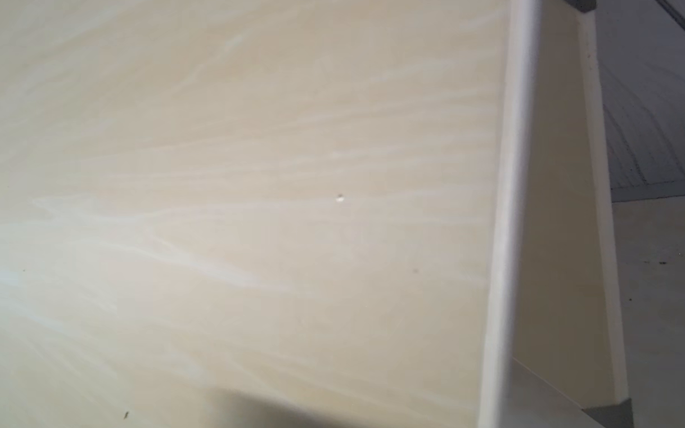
Question: What is the depth value of the spot at (203,261)?
A) 4.7 centimetres B) 10.3 centimetres
Answer: B

Question: Estimate the real-world distance between the spot at (188,208) and the spot at (154,318).
A) 3.9 centimetres B) 6.2 centimetres
Answer: A

Question: what is distance of the spot at (91,93) to the camera
A) 12.2 centimetres B) 1.8 centimetres C) 6.5 centimetres D) 3.5 centimetres
Answer: A

Question: distance camera the spot at (199,77)
A) 9.9 centimetres B) 4.7 centimetres C) 2.2 centimetres
Answer: A

Question: Can you tell how far the spot at (664,367) is from the camera?
A) 23.6 centimetres B) 50.9 centimetres C) 74.7 centimetres D) 34.6 centimetres
Answer: D

Question: The spot at (498,372) and the spot at (199,77): distance?
A) 4.8 centimetres B) 2.4 centimetres C) 9.5 centimetres
Answer: C

